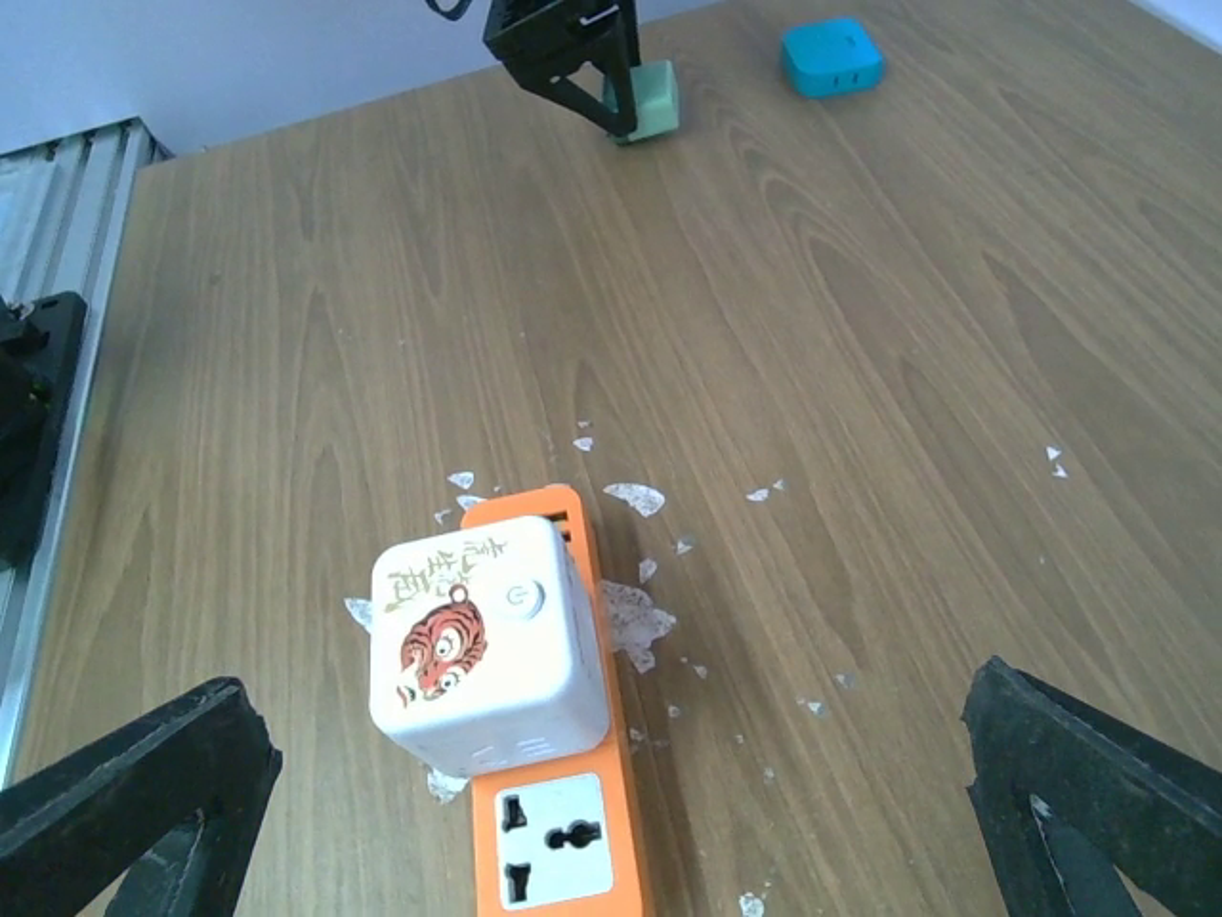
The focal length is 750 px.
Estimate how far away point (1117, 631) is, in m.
0.27
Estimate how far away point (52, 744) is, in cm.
29.8
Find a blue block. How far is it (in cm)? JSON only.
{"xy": [829, 58], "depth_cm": 48.0}
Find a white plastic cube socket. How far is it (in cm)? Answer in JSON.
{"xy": [485, 667], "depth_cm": 19.4}
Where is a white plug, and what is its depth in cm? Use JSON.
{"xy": [554, 851], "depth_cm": 22.2}
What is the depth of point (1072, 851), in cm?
8.0
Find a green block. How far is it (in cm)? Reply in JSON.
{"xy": [655, 86], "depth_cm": 45.9}
